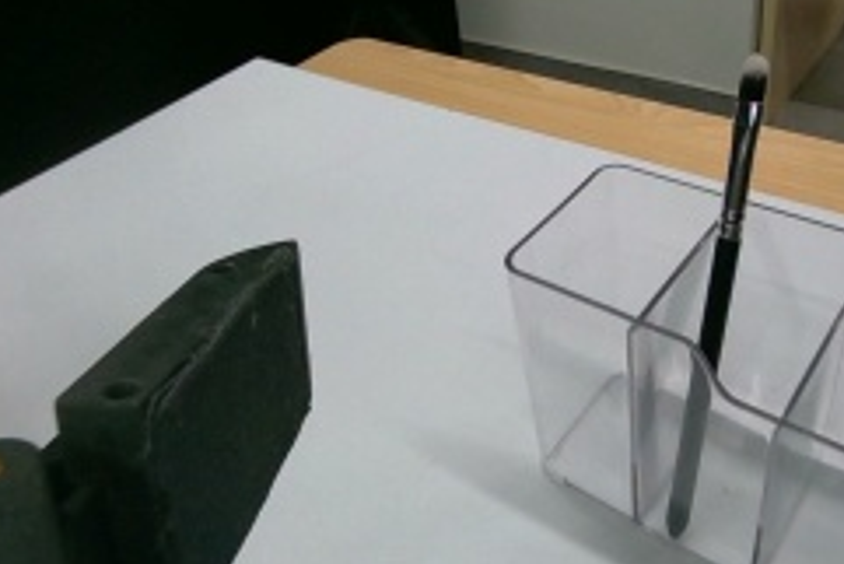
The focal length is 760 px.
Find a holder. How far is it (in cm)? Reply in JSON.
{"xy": [828, 506], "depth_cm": 19.1}
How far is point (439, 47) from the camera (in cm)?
167.7
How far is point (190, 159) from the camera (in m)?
0.49
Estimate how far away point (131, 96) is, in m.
1.32
